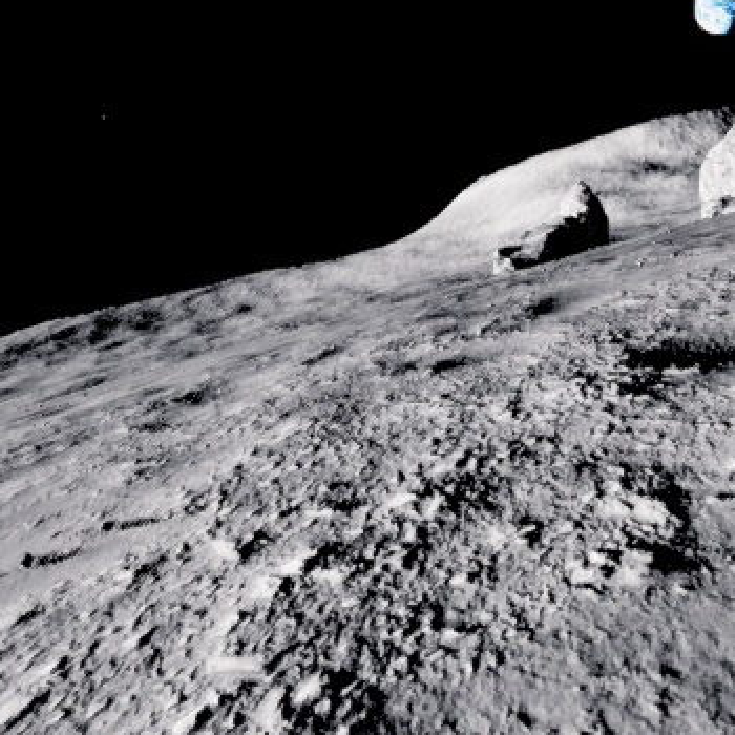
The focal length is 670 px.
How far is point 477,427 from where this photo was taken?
208 cm

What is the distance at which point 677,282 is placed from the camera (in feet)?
11.8

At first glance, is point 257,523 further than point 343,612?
Yes

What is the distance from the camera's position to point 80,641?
152cm

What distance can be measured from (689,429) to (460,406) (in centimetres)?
100

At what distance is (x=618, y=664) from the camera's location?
0.85 meters

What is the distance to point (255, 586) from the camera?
1480 mm

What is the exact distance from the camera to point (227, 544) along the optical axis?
1793 mm

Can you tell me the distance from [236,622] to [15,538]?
63.3 inches

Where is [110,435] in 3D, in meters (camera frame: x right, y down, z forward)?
(-1.58, 0.40, 4.55)

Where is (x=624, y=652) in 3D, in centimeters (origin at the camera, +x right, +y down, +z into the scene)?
(33, 36, 87)

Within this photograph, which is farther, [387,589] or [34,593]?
[34,593]

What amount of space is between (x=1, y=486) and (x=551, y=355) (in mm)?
2913

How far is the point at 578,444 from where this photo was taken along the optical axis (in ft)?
5.38

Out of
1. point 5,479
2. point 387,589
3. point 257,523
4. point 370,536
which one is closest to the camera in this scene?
point 387,589

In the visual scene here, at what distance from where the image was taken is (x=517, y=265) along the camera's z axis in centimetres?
1873

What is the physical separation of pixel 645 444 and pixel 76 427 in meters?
4.89

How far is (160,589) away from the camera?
1654 millimetres

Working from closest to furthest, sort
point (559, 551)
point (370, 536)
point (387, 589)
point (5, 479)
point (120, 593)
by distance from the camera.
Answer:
point (559, 551)
point (387, 589)
point (370, 536)
point (120, 593)
point (5, 479)

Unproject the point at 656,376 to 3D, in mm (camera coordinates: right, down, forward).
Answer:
(883, 29, 1968)

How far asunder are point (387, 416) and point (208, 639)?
54.2 inches

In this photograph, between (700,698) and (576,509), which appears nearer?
(700,698)

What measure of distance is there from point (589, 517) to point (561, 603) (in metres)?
0.27
